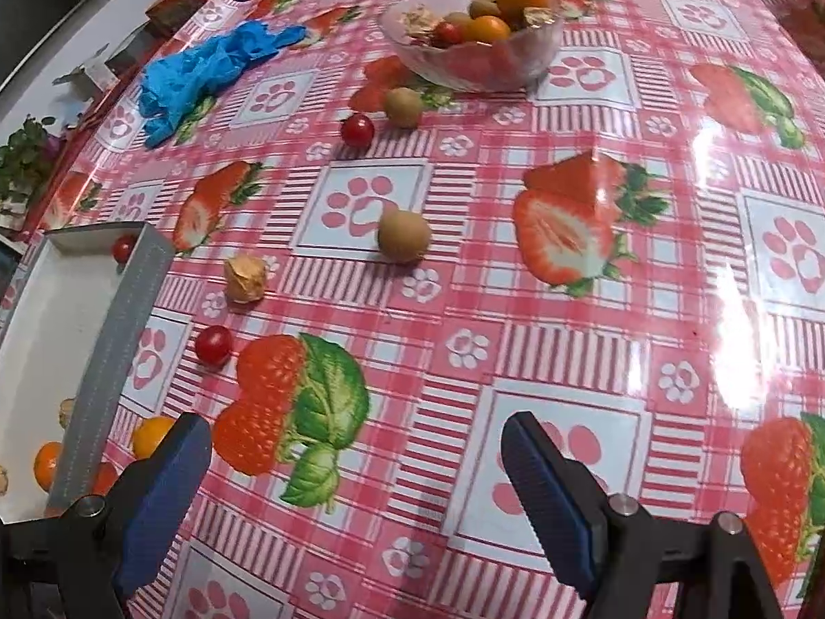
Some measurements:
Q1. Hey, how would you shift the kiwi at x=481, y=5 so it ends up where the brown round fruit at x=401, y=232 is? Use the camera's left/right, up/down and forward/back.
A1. Left by 71 mm, then down by 184 mm, then back by 45 mm.

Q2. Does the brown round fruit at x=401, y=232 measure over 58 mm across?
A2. No.

